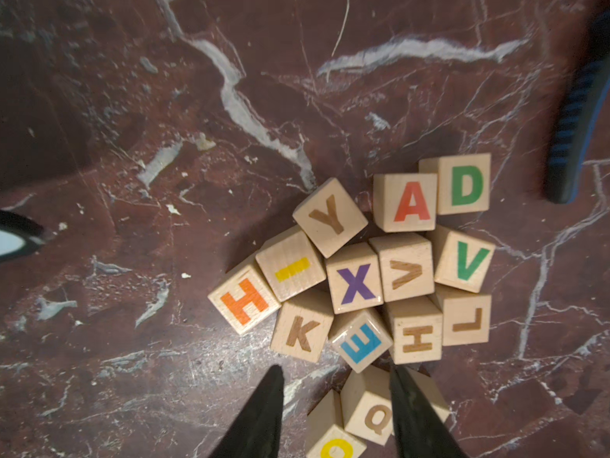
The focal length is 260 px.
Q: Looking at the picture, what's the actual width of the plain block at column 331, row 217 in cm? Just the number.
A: 3.0
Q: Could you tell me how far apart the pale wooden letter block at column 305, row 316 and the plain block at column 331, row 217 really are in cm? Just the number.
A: 5.5
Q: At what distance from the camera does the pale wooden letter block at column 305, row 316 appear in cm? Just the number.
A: 15.0
